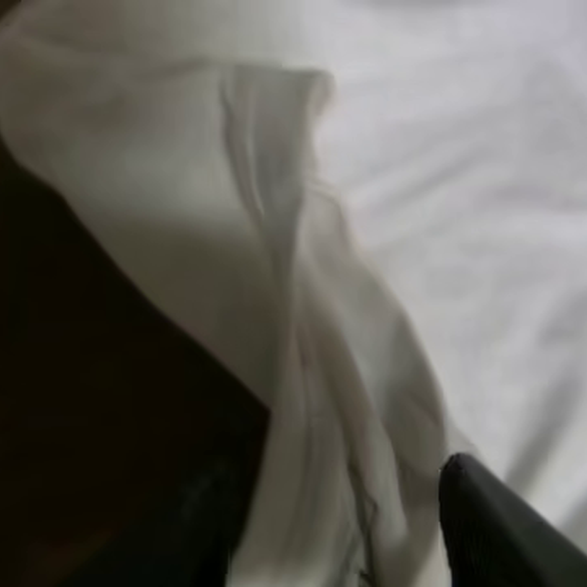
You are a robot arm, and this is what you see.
In the gripper's forward direction, the gap from the tips to the white fabric at (586,152) measures 4.4 in.
The off-center distance of the white fabric at (586,152) from the gripper centerline is 3.3 in to the right.
In the gripper's frame, the white fabric at (586,152) sits relative to its pointing line, up or down, at 1.5 in up.
